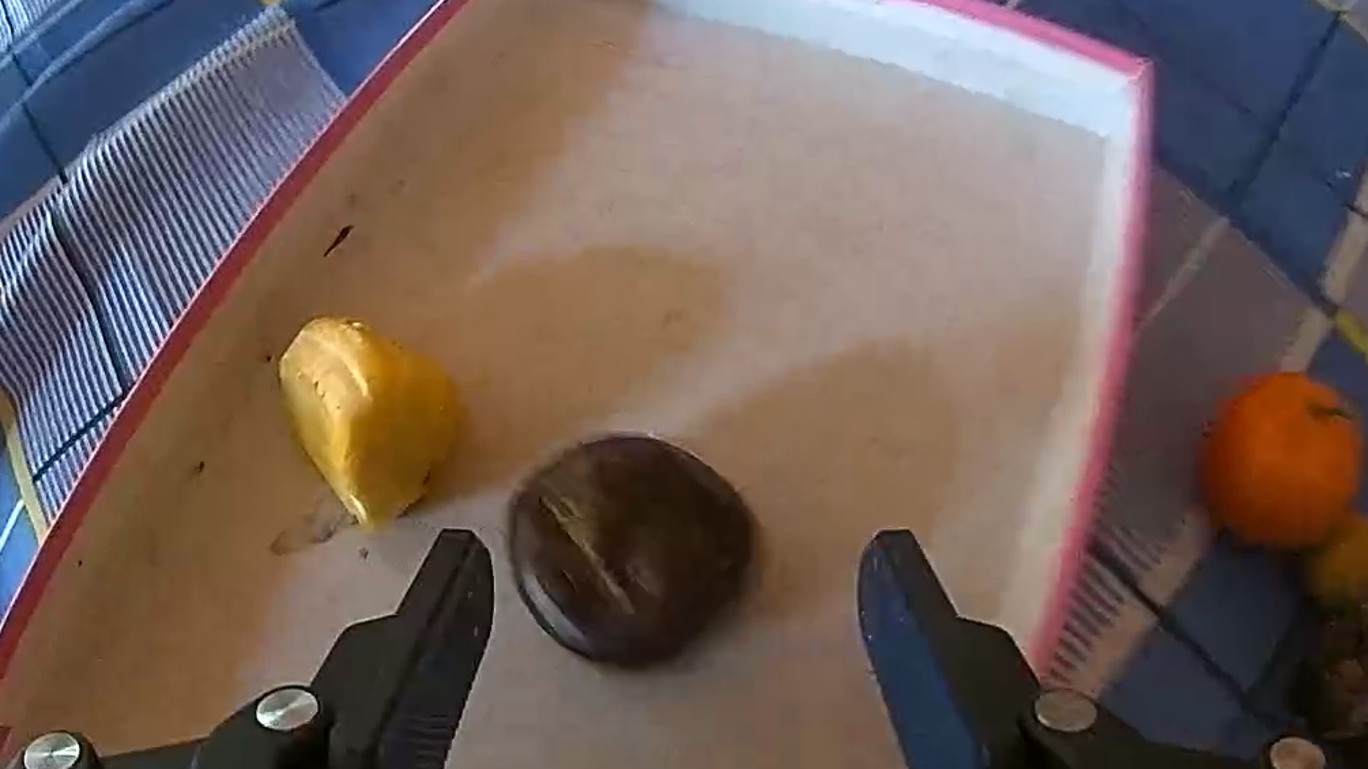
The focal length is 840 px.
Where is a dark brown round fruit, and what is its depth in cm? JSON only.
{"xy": [626, 536], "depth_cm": 14.2}
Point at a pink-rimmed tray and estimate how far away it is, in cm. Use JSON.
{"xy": [816, 223], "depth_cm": 20.4}
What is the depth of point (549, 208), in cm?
21.4
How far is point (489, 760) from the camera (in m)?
0.146
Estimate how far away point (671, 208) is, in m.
0.211
